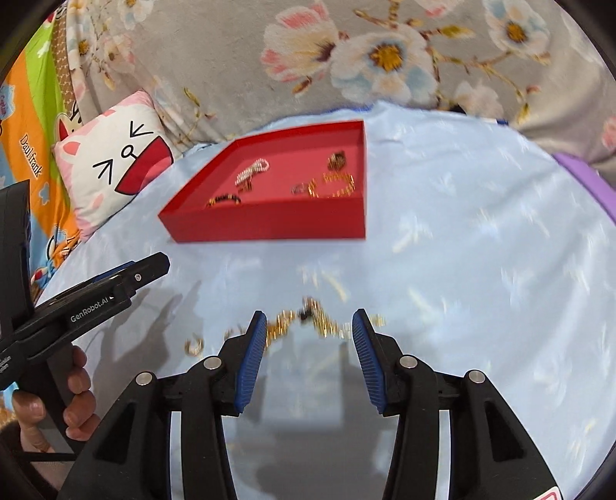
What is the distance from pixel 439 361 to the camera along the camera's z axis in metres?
0.125

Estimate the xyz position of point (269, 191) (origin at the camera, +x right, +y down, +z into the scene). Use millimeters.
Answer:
(-55, -92, 315)

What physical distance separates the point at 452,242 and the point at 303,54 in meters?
0.459

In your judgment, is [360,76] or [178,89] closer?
[360,76]

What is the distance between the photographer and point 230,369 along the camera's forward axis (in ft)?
0.251

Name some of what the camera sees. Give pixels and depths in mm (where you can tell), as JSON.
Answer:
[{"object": "red tray", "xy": [270, 223], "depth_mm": 221}, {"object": "small gold ring", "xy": [195, 345]}, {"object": "gold chain", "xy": [321, 317]}]

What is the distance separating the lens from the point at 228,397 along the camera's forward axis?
0.211 feet

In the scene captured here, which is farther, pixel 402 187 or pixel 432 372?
pixel 402 187

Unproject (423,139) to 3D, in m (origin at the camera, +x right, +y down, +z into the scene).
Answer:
(0.187, -0.195, 0.324)

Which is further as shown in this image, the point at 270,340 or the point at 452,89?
the point at 452,89

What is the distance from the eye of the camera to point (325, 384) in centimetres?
13.3

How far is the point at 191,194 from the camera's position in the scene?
303 mm

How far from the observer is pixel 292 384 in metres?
0.137

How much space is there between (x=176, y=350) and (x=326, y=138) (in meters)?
0.373

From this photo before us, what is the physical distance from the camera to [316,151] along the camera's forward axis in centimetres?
37.8

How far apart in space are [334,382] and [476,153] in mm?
365

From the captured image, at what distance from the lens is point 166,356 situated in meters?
0.164

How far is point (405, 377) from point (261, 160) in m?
0.377
